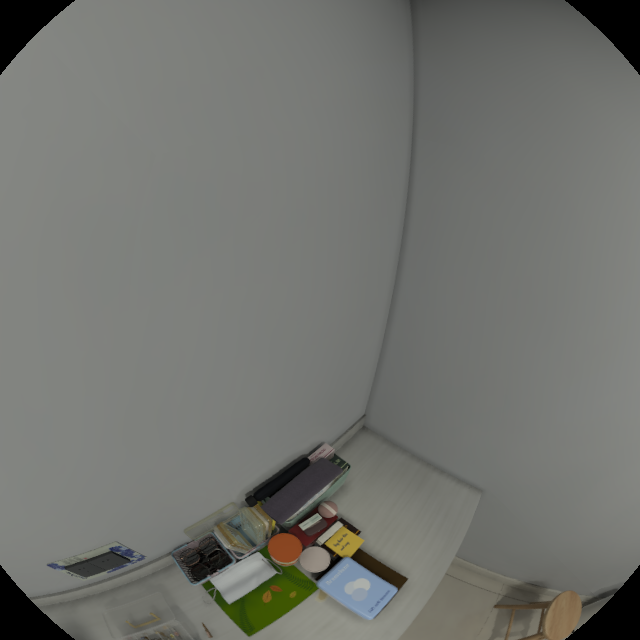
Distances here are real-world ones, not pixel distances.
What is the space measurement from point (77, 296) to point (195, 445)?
303mm

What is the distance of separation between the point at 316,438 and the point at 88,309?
26.45 inches

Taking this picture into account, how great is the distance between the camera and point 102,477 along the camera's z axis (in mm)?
206

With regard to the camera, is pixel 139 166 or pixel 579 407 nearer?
pixel 139 166

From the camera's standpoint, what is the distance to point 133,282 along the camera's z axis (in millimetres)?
207

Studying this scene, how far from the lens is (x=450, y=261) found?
22.15 inches

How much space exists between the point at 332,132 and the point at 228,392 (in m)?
0.469

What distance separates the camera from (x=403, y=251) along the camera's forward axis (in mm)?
648

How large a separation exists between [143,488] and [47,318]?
1.068 feet

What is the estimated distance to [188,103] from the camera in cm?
16.3

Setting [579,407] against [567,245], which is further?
[579,407]

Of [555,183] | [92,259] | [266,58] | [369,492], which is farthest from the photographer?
[369,492]

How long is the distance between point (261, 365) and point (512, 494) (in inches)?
38.97

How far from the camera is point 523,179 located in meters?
0.359

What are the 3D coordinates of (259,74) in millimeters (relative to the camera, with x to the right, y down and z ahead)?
(-80, -323, 195)

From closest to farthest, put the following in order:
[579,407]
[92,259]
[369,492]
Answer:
[92,259]
[579,407]
[369,492]

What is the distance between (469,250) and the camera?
518mm

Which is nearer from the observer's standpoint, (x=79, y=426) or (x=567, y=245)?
(x=79, y=426)

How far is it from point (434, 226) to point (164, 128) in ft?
2.030

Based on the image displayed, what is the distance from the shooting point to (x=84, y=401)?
18.3 cm

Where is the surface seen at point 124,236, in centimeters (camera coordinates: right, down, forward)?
(-20.1, -8.6, 18.2)

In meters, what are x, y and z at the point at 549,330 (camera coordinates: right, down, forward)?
(0.570, 0.026, 0.411)

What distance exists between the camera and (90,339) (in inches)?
7.12
